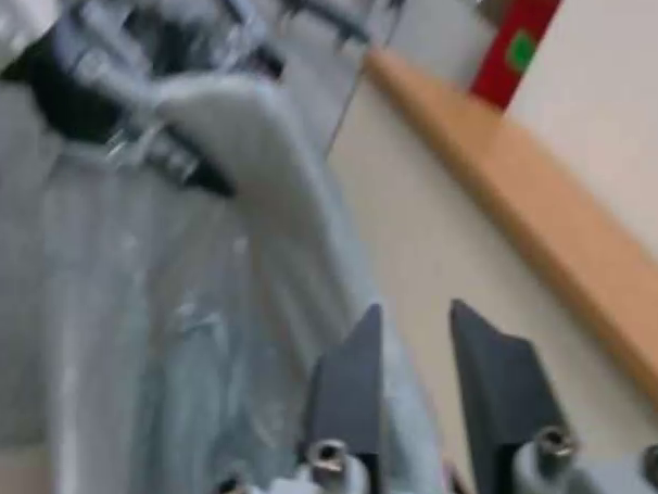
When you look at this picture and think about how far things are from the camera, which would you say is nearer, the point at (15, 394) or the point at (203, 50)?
The point at (15, 394) is nearer.

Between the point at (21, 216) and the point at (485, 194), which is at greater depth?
The point at (21, 216).

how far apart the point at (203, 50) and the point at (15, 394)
The distance is about 654 millimetres.

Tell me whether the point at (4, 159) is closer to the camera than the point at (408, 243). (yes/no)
no

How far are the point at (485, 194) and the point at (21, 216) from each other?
Just about 716 millimetres.

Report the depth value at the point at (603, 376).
The camera is 372 millimetres from the point at (603, 376).

